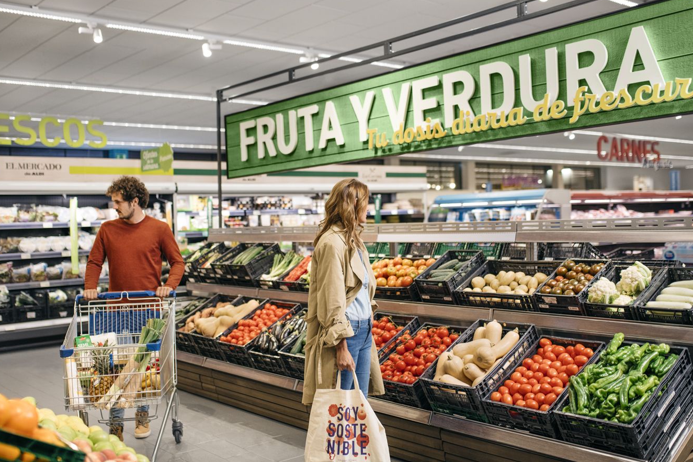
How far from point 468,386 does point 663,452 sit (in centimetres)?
96

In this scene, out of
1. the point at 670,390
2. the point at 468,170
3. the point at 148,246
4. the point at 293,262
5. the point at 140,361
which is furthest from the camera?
the point at 468,170

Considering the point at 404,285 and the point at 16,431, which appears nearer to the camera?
the point at 16,431

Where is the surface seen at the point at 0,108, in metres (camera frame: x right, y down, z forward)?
(-6.49, -2.30, 12.04)

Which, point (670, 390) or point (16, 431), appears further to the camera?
point (670, 390)

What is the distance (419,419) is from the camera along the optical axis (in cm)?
390

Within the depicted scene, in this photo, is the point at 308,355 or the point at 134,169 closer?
the point at 308,355

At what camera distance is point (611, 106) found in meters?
3.78

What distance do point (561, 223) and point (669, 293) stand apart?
33.9 inches

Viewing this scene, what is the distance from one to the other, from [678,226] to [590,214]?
7992mm

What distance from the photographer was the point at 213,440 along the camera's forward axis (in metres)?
4.66

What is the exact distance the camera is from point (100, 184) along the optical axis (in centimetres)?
927

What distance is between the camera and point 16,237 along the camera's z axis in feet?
29.0

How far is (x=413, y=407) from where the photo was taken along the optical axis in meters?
4.00

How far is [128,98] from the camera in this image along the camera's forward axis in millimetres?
11530

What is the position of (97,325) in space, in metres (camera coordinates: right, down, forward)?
(-1.62, 0.62, 4.18)

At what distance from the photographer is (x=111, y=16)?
23.3ft

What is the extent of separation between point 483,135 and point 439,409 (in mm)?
1858

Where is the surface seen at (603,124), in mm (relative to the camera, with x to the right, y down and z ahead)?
(1523, -630, 3860)

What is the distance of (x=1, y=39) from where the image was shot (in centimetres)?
777

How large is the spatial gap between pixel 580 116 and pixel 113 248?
10.7ft

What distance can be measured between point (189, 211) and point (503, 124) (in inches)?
298

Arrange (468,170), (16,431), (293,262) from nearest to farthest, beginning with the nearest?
1. (16,431)
2. (293,262)
3. (468,170)
